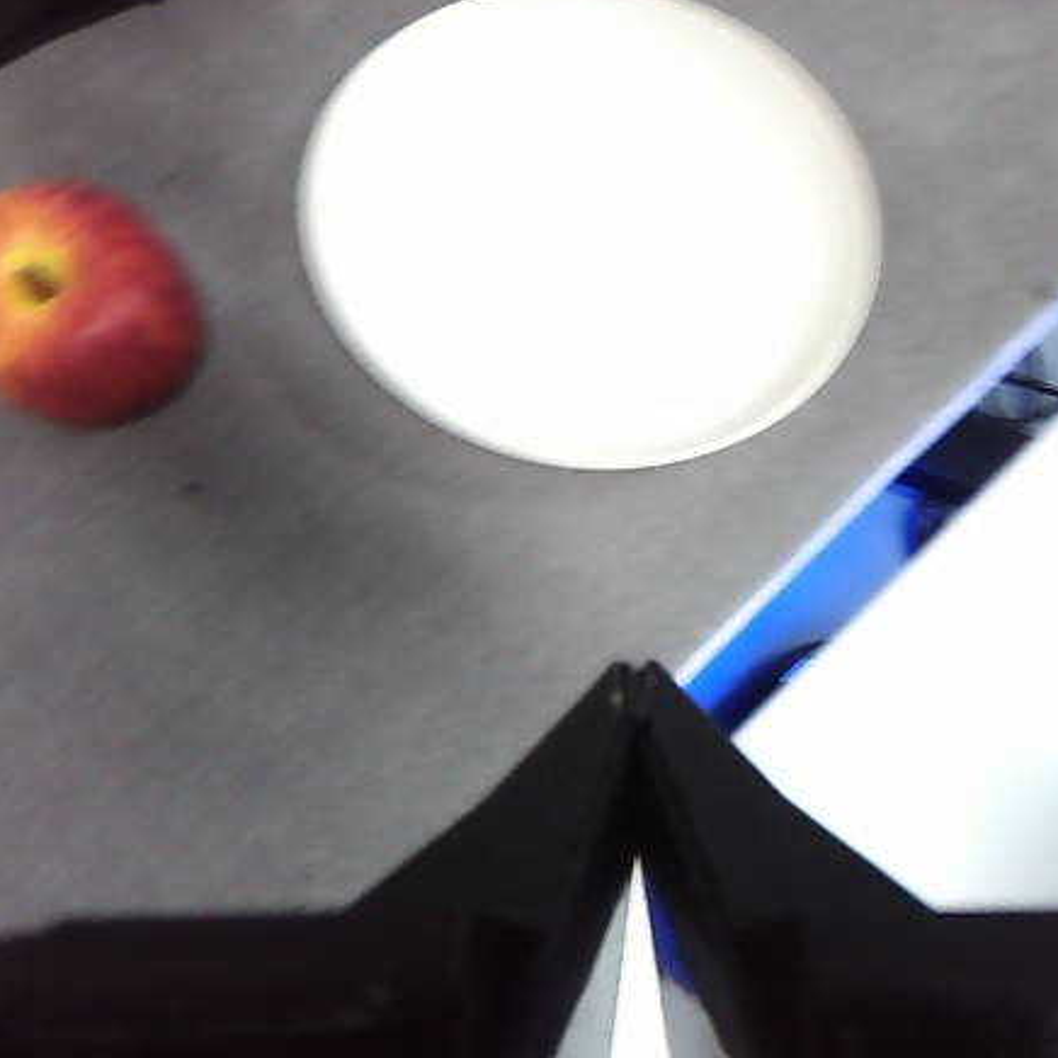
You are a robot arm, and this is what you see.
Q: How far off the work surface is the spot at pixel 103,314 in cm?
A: About 5.8 centimetres
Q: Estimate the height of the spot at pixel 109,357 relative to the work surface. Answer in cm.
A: About 5.0 centimetres
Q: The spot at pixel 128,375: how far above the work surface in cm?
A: About 4.2 centimetres
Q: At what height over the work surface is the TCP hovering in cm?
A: About 23.2 centimetres
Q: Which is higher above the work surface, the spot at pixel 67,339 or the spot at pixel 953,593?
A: The spot at pixel 67,339
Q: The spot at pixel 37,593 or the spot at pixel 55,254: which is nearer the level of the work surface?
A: The spot at pixel 37,593
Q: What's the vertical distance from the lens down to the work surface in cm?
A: About 35.7 centimetres
